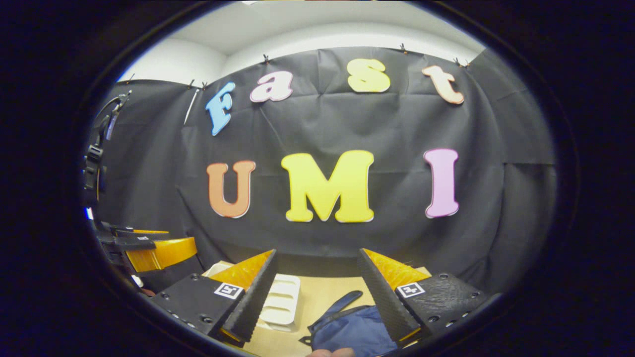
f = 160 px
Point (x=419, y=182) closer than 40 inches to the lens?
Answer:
yes
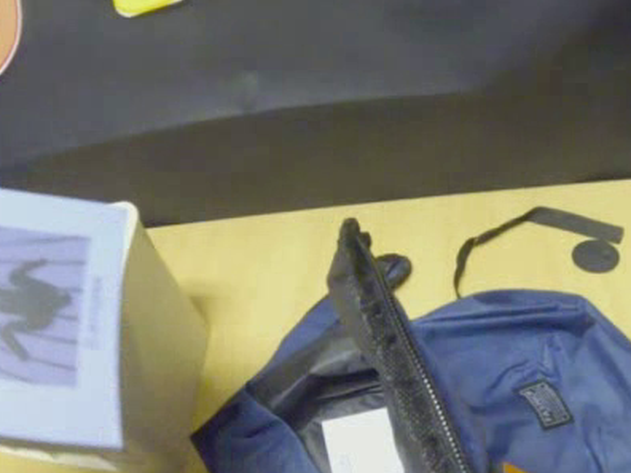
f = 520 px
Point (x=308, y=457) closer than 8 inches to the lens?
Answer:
no
